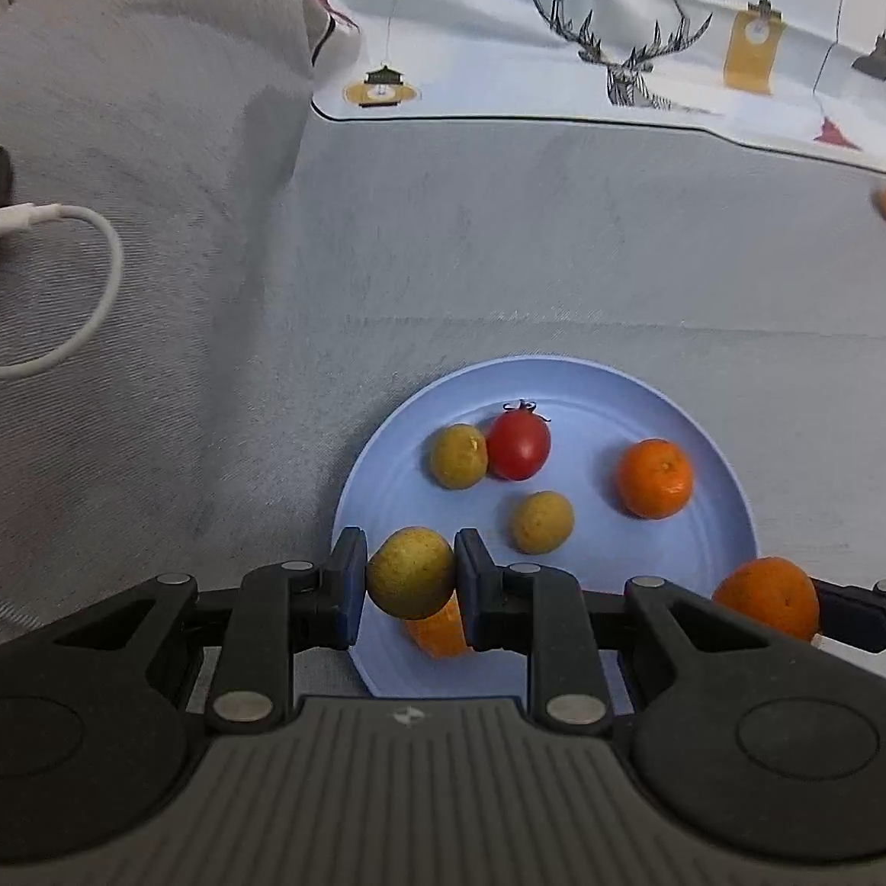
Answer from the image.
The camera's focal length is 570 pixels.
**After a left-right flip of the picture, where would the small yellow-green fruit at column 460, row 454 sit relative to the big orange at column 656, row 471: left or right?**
right

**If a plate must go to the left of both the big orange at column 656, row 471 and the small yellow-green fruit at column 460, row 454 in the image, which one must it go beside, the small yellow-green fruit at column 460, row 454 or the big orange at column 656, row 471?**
the small yellow-green fruit

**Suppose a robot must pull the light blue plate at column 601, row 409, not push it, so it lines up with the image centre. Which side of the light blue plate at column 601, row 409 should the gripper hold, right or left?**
left

